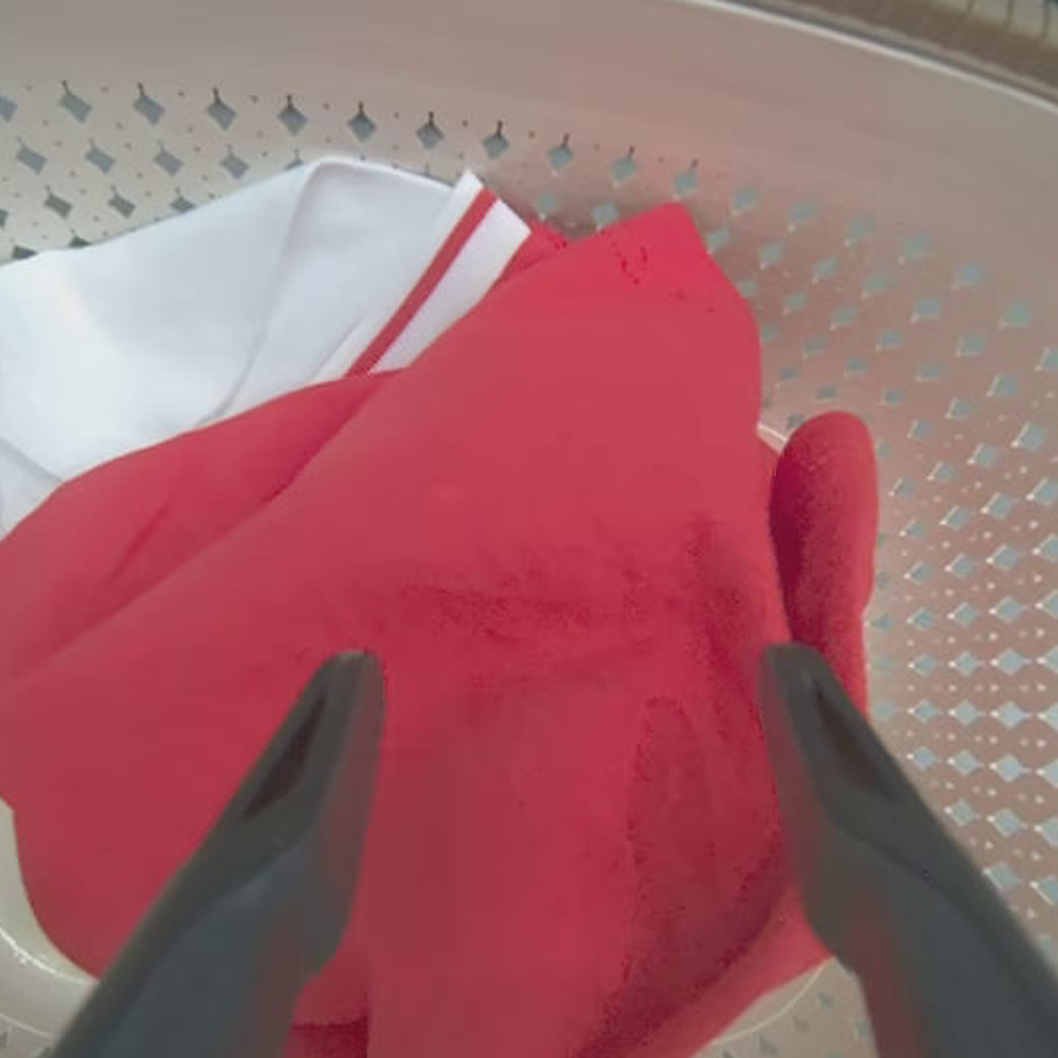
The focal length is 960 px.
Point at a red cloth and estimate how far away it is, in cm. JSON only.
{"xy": [519, 517], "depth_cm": 12.1}
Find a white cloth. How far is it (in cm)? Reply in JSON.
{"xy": [6, 378], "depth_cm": 16.8}
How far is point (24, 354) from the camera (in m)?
0.167
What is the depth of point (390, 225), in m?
0.158
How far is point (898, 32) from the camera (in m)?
0.134
